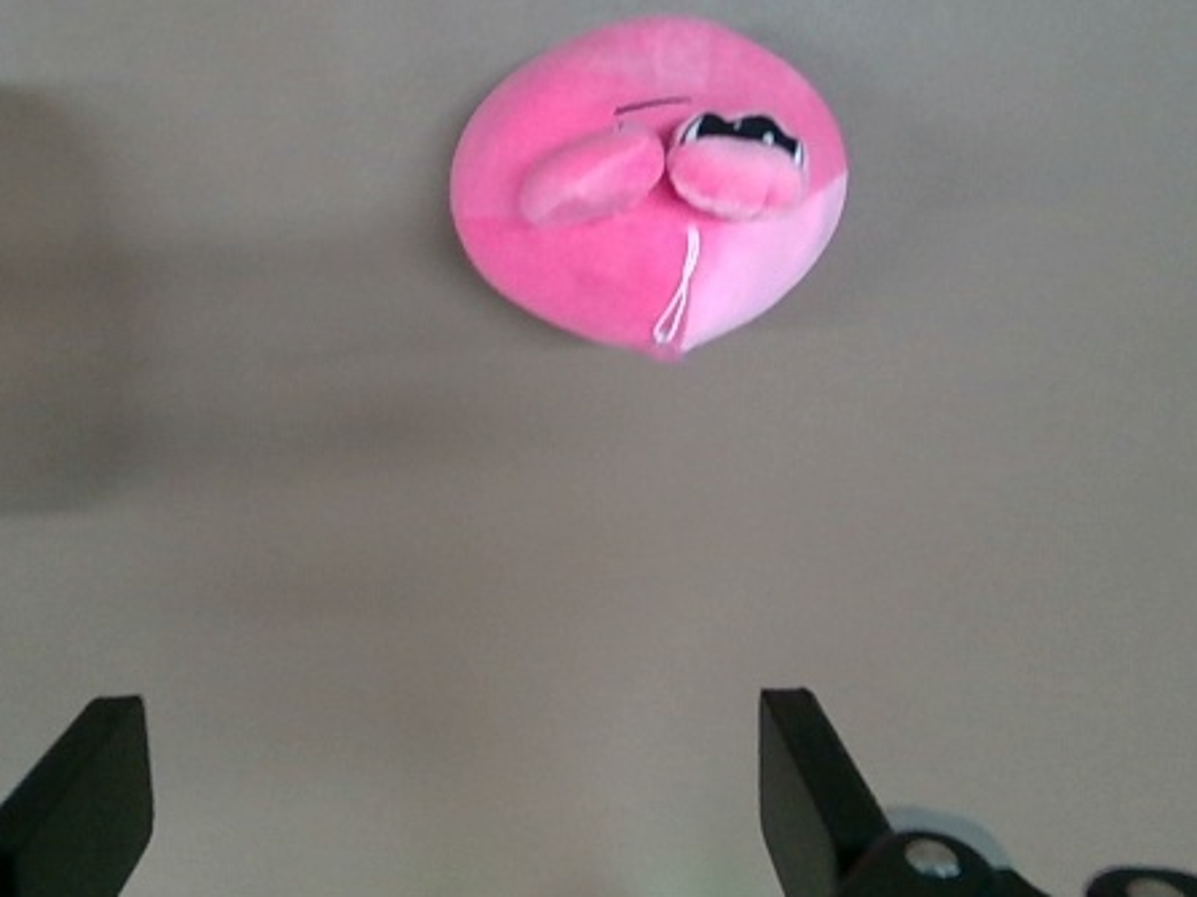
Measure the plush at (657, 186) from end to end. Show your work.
Physical span ~ 17.3 cm
Edges: (497, 90), (805, 275)
Apparent span = sqrt((805 - 497)**2 + (275 - 90)**2) = 359 px
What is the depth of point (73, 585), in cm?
65.0
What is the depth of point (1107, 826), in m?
0.668
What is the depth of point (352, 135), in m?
0.583
